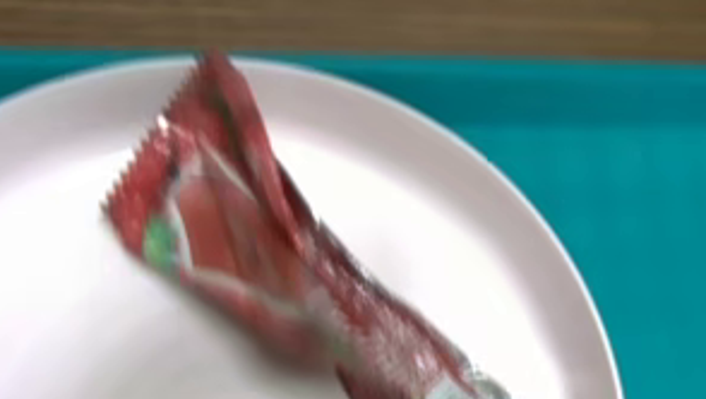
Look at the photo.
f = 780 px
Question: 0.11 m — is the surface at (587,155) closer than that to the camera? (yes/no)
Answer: no

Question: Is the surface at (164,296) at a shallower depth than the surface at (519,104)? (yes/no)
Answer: yes

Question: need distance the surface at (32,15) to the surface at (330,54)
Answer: 0.08 m

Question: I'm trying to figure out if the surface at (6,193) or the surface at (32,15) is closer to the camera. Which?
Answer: the surface at (6,193)

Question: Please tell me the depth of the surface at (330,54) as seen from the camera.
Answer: 0.24 m

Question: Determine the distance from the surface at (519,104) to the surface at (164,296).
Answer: 0.11 m

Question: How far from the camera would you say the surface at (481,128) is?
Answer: 0.23 m

